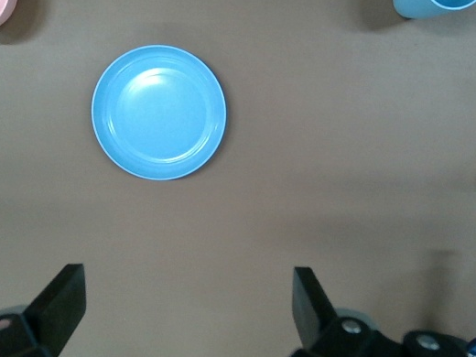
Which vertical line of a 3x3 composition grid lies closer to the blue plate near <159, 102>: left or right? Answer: left
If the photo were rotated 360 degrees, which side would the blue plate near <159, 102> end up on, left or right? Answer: left
